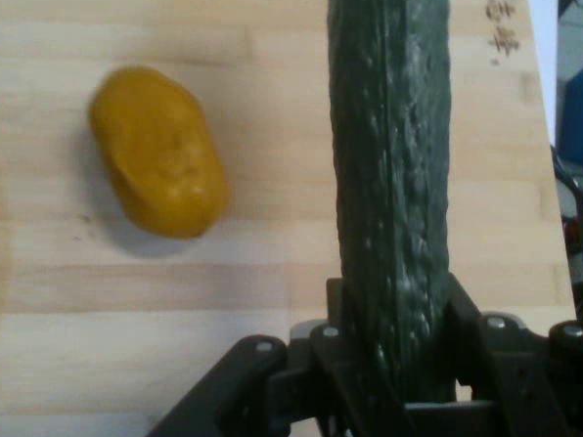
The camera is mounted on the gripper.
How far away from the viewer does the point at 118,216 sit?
Somewhere near 12.4 in.
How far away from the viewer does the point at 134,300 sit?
Somewhere near 12.0 in.
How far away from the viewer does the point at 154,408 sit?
Somewhere near 11.5 in.
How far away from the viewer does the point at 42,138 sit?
Somewhere near 12.6 in.
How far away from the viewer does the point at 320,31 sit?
Somewhere near 14.1 in.
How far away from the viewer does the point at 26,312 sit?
Somewhere near 11.7 in.
